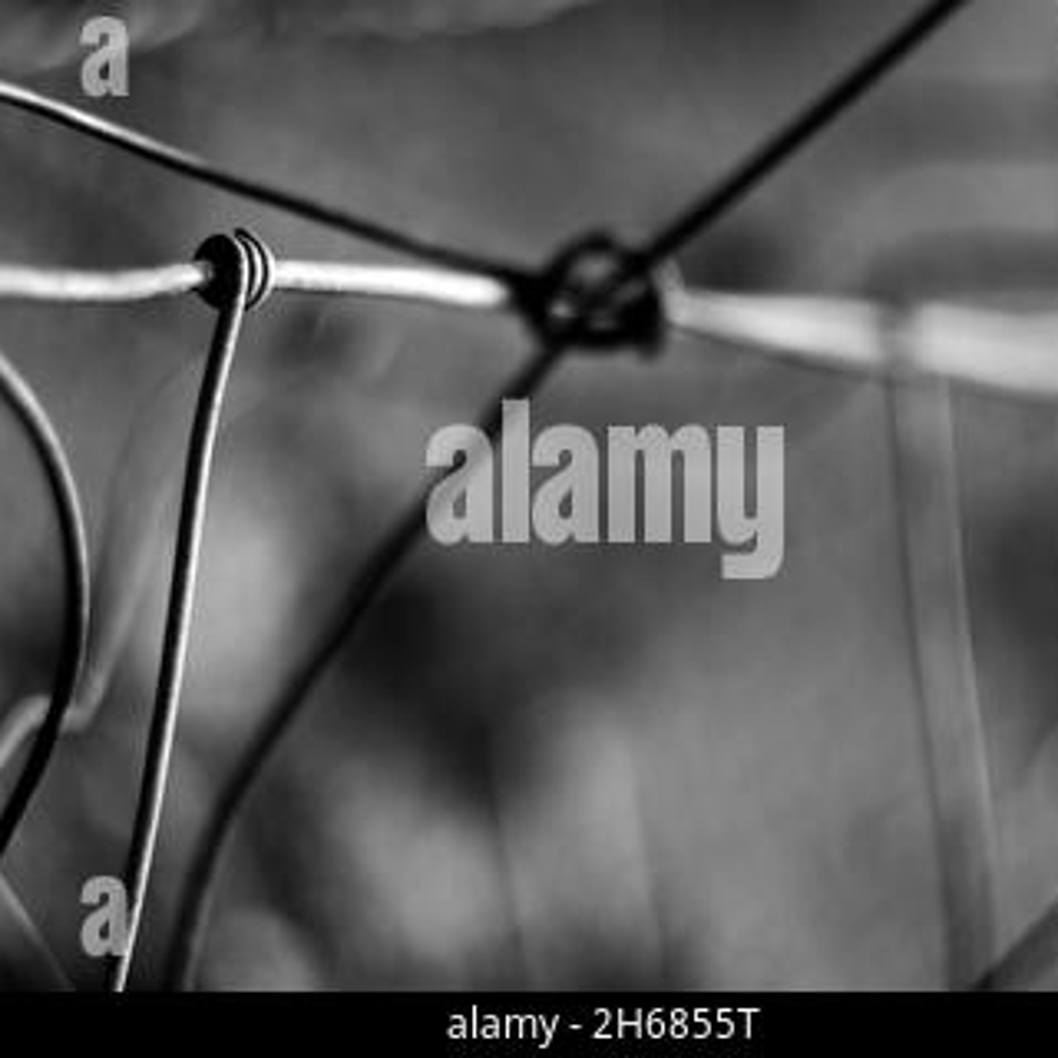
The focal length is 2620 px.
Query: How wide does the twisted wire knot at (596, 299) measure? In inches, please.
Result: 0.6 in.
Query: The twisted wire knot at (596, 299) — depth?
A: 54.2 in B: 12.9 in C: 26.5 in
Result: B: 12.9 in
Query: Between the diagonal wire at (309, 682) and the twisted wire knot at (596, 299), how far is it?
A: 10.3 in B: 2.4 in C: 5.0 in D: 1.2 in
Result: B: 2.4 in
